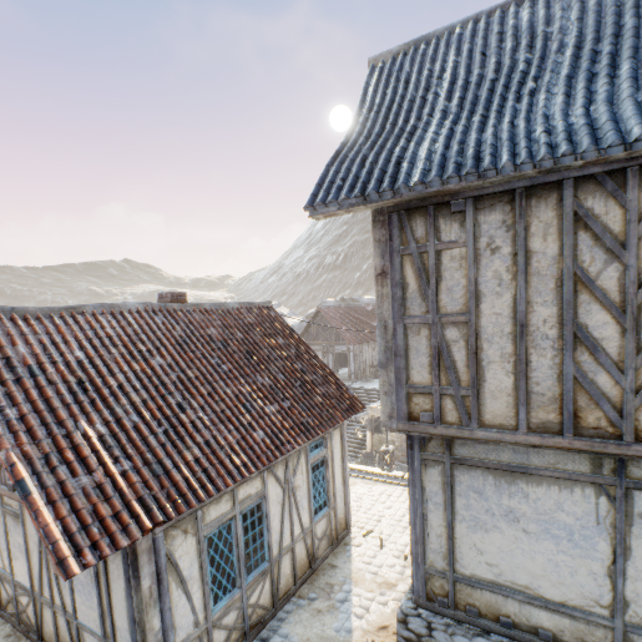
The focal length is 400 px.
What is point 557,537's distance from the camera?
4.96m

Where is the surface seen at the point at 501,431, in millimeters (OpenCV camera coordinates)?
(2135, 1328, 4662)

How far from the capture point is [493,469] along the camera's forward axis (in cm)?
532

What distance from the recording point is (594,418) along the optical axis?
4240 millimetres

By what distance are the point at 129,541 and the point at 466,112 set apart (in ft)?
22.2

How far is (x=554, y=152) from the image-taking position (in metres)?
3.97

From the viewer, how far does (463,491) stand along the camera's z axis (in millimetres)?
5538

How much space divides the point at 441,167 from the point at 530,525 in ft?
15.2

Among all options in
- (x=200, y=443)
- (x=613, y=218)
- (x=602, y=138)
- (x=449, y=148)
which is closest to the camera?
(x=602, y=138)

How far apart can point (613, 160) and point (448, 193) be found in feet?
5.05

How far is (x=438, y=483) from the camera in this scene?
571 cm

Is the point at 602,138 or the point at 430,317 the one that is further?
the point at 430,317

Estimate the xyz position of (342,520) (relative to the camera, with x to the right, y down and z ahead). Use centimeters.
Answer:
(52, 498, 957)

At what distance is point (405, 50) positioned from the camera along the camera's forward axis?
7.11 meters

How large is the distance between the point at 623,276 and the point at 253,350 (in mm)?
7370

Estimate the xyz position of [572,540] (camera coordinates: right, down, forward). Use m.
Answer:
(3.17, 2.78, 4.88)

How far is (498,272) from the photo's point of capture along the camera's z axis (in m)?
4.67

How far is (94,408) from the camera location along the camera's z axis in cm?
593

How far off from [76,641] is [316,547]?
457cm

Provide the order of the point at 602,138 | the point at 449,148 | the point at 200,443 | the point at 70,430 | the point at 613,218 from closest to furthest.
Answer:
the point at 602,138
the point at 613,218
the point at 449,148
the point at 70,430
the point at 200,443

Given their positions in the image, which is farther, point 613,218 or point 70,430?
point 70,430

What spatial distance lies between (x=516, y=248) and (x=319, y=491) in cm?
663
